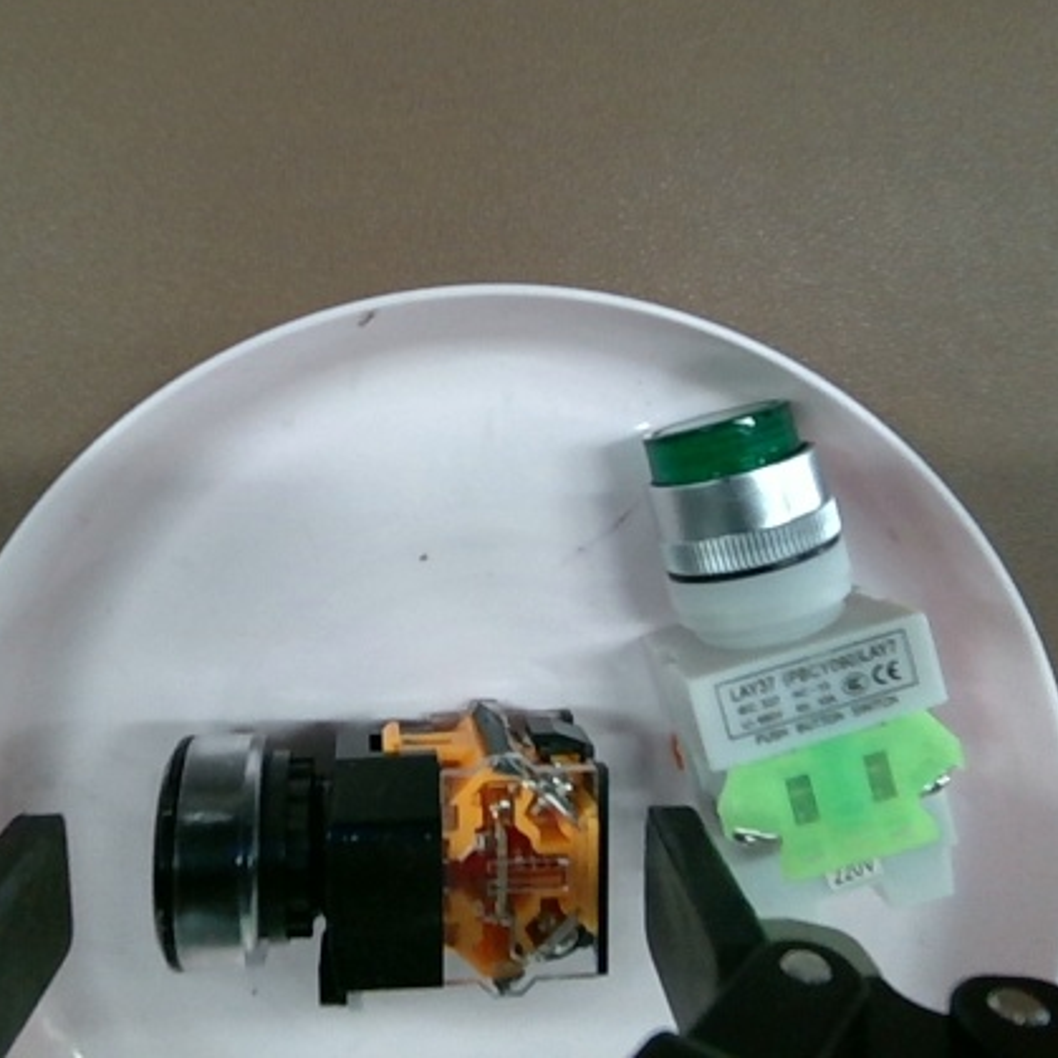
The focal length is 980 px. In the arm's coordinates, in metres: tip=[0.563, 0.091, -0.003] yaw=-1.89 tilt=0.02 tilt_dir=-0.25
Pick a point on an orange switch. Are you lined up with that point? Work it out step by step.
Orange switch: pixel (417, 869)
Going straight down, the gripper lands at: (363, 833)
Error right in the image ≈ 0.009 m
Error up in the image ≈ 0.004 m
Image right, in the arm's axes = (cos(yaw), sin(yaw)) = (cos(-1.89), sin(-1.89)) = (-0.314, -0.949)
Image up, in the arm's axes = (-sin(yaw), cos(yaw)) = (0.949, -0.314)
Move = error right × image right + error up × image up = 0.009 × (-0.314, -0.949) + 0.004 × (0.949, -0.314) = (0.001, -0.010) m
Target = tip + move = (0.563, 0.091) + (0.001, -0.010) = (0.564, 0.081) m
Length of the move = √(0.001² + (-0.010)²) = 0.010 m
Lined up (within 0.02 m)? 0.010 < 0.02, so yes
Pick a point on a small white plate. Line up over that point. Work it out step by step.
Small white plate: pixel (364, 475)
Going straight down, the gripper lands at: (363, 833)
Error right in the image ≈ 0.001 m
Error up in the image ≈ 0.059 m
Image right, in the arm's axes = (cos(yaw), sin(yaw)) = (cos(-1.89), sin(-1.89)) = (-0.314, -0.949)
Image up, in the arm's axes = (-sin(yaw), cos(yaw)) = (0.949, -0.314)
Move = error right × image right + error up × image up = 0.001 × (-0.314, -0.949) + 0.059 × (0.949, -0.314) = (0.056, -0.019) m
Target = tip + move = (0.563, 0.091) + (0.056, -0.019) = (0.619, 0.072) m
Length of the move = √(0.056² + (-0.019)²) = 0.059 m
Lined up before moving (within 0.02 m)? 0.059 ≥ 0.02, so no
